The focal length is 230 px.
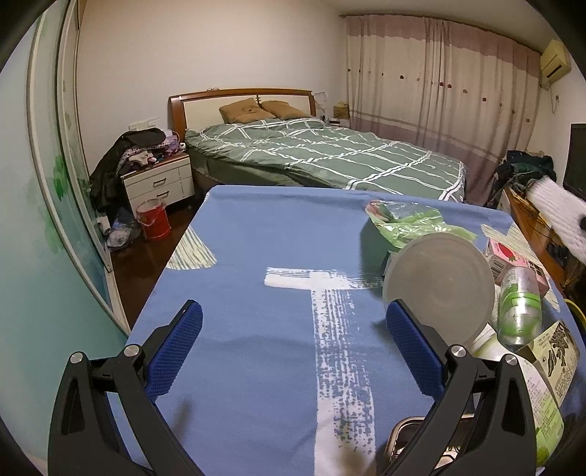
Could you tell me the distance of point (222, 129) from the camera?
171.8 cm

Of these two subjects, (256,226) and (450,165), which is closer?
(256,226)

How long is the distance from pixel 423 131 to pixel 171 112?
2.92m

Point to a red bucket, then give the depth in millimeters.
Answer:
(154,220), 1429 millimeters

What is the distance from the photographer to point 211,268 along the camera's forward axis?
0.735 feet

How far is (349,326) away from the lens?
6.87 inches

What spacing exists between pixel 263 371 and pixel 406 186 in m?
0.99

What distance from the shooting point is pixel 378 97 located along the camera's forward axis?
8.295 feet

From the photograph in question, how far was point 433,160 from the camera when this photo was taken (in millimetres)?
1493

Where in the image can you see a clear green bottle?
[520,304]

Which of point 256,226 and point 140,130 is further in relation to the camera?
point 140,130

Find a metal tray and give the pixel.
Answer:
(407, 436)

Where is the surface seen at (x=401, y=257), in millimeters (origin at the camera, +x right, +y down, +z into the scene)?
(82, 11, 152)

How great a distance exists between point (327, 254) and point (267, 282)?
0.07 metres

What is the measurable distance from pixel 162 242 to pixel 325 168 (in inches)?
49.94

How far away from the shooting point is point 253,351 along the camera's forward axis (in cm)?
15.5

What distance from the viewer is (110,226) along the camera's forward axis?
4.445ft

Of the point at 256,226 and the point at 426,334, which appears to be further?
the point at 256,226

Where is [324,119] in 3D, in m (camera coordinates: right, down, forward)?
(0.510, -1.839, 3.005)

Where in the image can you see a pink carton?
(513,260)

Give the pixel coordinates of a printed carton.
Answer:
(553,370)

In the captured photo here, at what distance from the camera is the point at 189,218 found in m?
1.73

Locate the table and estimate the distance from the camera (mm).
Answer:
(256,256), 242 mm
